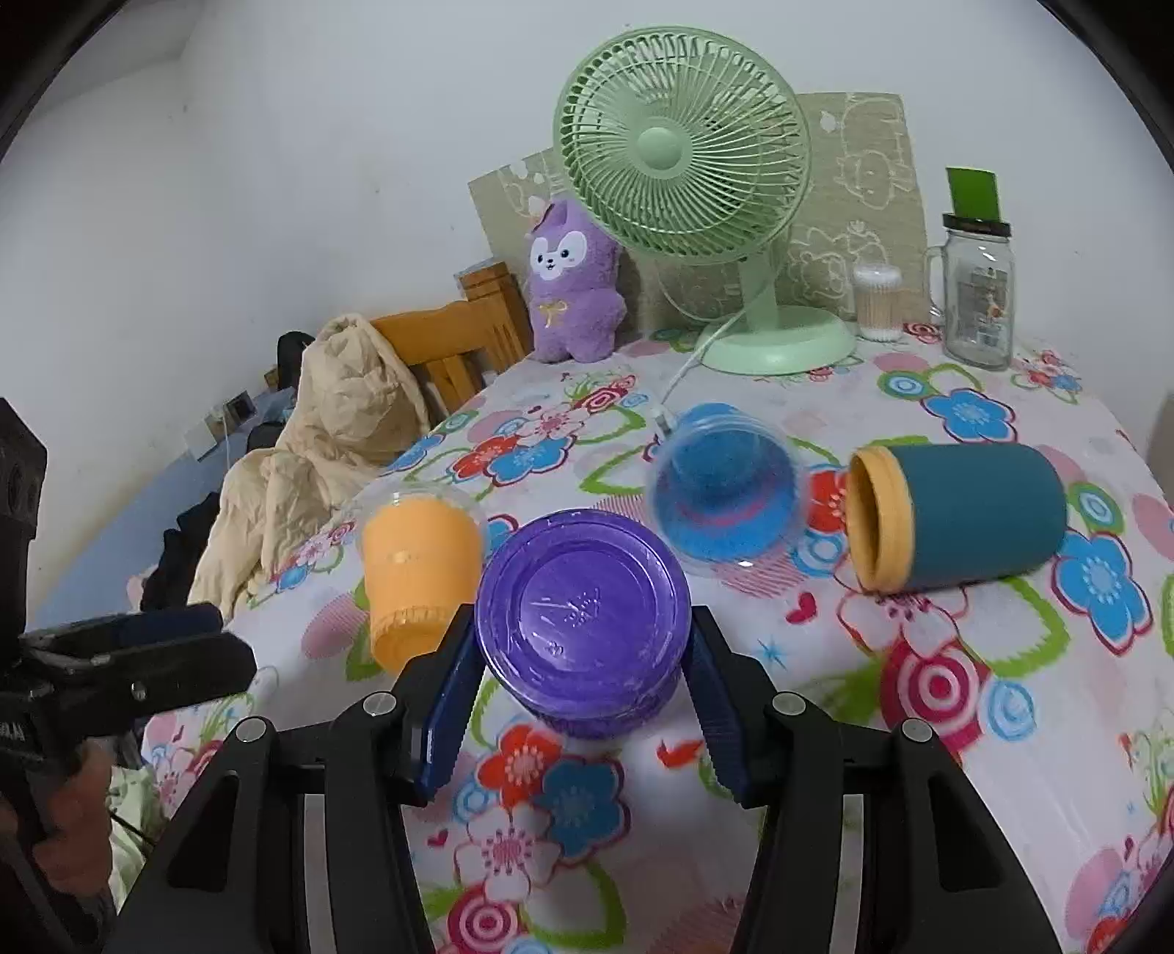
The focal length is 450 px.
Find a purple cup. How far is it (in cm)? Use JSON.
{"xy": [582, 621], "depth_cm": 10.6}
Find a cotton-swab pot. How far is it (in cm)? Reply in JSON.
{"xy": [877, 301], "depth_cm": 35.4}
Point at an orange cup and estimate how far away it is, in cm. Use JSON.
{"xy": [417, 569], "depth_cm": 19.4}
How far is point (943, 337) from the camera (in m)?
0.351
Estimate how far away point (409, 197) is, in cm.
59.3
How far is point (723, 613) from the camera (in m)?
0.194
